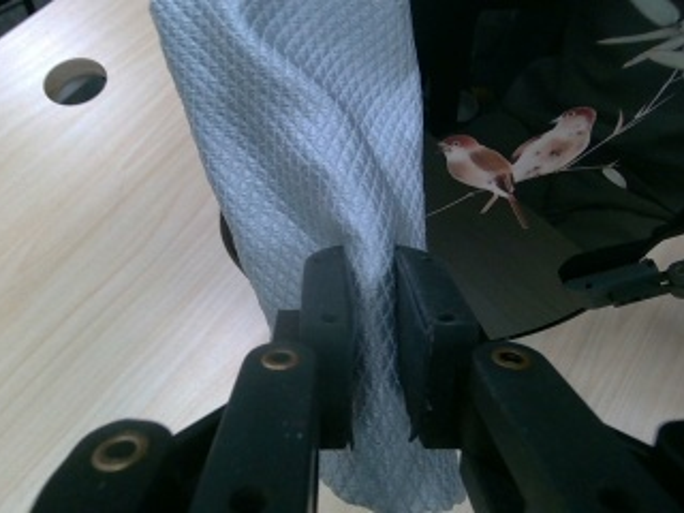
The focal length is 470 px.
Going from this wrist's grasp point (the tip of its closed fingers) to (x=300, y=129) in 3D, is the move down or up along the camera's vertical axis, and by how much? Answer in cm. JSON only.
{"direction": "up", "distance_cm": 3.3}

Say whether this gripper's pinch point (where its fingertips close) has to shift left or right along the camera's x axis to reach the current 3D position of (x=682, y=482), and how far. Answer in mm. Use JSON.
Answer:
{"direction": "right", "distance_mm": 35}

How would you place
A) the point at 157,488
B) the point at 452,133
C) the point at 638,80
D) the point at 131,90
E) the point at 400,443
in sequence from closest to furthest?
1. the point at 157,488
2. the point at 400,443
3. the point at 638,80
4. the point at 452,133
5. the point at 131,90

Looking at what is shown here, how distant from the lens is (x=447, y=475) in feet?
0.306

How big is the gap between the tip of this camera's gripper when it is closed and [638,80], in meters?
0.097

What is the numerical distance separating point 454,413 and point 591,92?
0.109m

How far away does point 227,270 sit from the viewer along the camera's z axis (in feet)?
1.037

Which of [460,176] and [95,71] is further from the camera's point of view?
[95,71]

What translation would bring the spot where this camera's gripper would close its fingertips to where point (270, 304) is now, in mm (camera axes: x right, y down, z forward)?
(-24, 5, 3)

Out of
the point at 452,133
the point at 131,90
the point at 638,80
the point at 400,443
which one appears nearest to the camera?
the point at 400,443

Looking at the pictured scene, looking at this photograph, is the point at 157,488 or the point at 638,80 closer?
the point at 157,488

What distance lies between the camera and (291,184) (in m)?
0.097

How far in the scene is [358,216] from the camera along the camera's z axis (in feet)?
0.311

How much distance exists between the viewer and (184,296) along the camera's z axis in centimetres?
30.7

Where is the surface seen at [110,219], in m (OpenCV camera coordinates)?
(-0.165, -0.027, 0.323)

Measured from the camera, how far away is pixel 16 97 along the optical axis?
35.6 centimetres

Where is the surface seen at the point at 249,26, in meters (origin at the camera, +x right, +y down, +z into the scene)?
(-0.018, -0.045, 0.090)

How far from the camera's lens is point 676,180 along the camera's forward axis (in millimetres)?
160

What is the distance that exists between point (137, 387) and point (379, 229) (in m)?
0.246

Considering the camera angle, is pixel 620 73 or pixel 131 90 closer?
pixel 620 73

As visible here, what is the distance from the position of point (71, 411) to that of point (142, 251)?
11.0 centimetres

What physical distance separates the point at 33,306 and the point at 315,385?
30.5 centimetres

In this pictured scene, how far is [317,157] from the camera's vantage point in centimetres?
9.2

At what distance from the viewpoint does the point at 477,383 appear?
0.068 metres

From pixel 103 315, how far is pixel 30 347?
0.156 feet

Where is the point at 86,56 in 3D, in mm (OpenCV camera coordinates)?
(-214, -167, 378)

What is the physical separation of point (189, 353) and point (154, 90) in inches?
8.55
